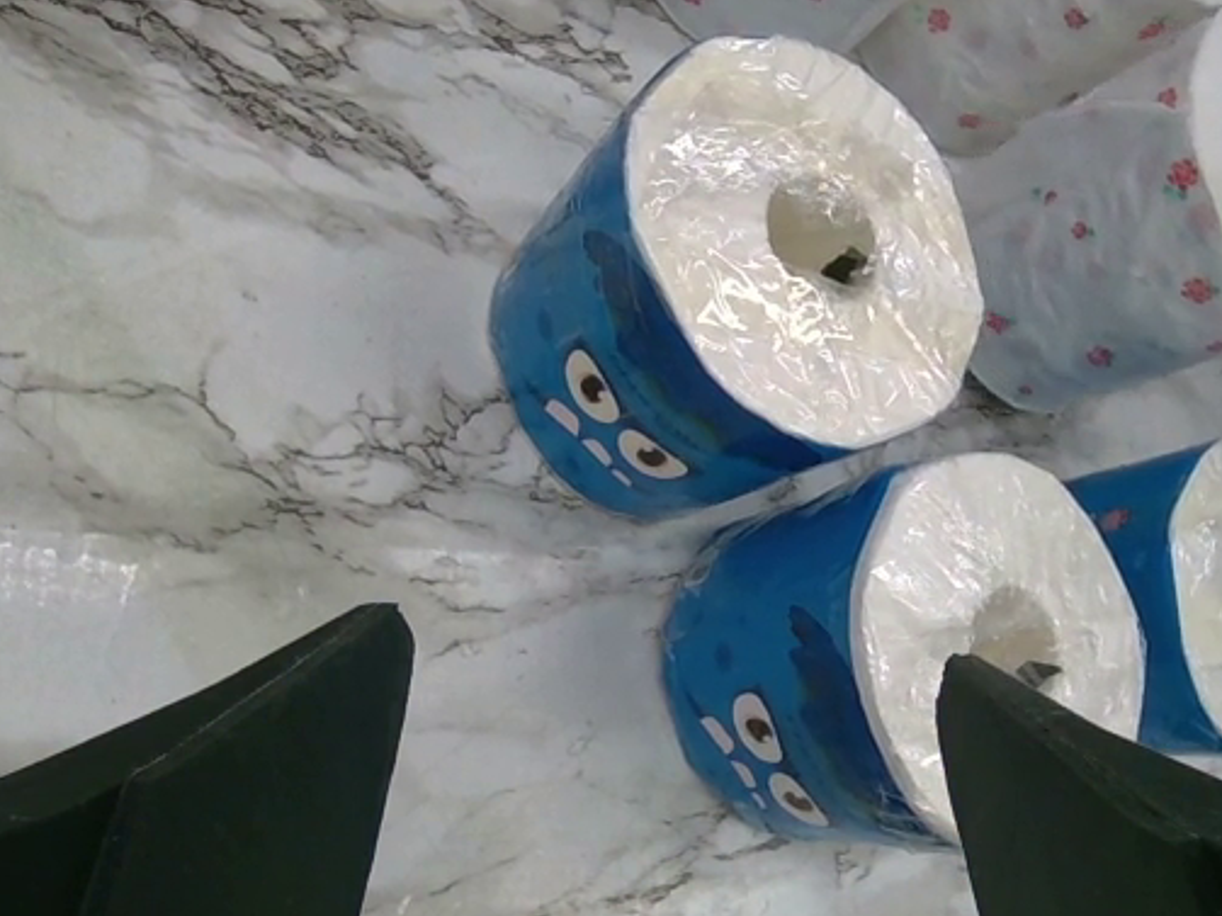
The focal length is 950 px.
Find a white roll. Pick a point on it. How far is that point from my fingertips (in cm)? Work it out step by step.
Where the fingertips would meet: at (660, 681), depth ≈ 14.9 cm
White roll: at (1140, 251), depth ≈ 31.7 cm
Forward = object depth - fingertip depth = 31.7 - 14.9 = 16.8 cm
Right of the fingertips ≈ 15.4 cm
Down from the fingertips ≈ -12.2 cm
Straight-line distance = √(forward² + right² + down²) = √(16.8² + 15.4² + (-12.2)²) = 25.9 cm
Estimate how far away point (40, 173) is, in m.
0.241
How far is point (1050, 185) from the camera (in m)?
0.335
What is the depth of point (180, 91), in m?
0.262
